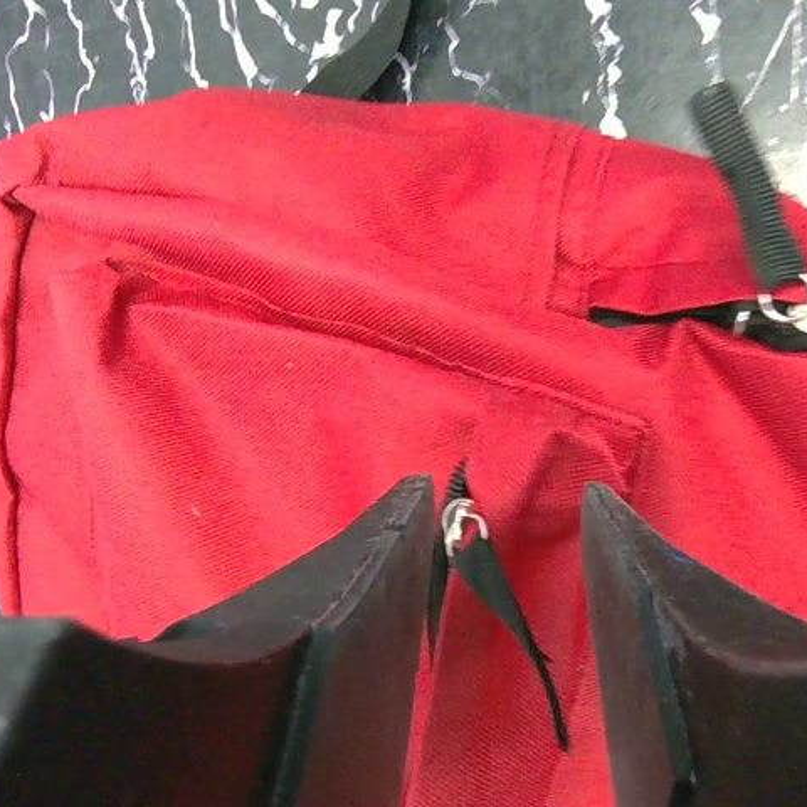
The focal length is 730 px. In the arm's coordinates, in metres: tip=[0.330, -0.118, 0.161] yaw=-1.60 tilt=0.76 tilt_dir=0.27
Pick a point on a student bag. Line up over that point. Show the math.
Student bag: at (286, 337)
Where the gripper would land: (524, 477)
Offset right in the image ~ -0.071 m
Offset up in the image ~ 0.030 m
Image right, in the arm's axes = (cos(yaw), sin(yaw)) = (cos(-1.60), sin(-1.60)) = (-0.029, -1.000)
Image up, in the arm's axes = (-sin(yaw), cos(yaw)) = (1.000, -0.029)
Move = offset right * image right + offset up * image up = -0.071 * (-0.029, -1.000) + 0.030 * (1.000, -0.029) = (0.032, 0.070) m
Goal = tip + move = (0.330, -0.118) + (0.032, 0.070) = (0.362, -0.048) m
Length of the move = sqrt(0.032**2 + 0.070**2) = 0.077 m
Lined up already (within 0.02 m)? 0.077 >= 0.02, so no
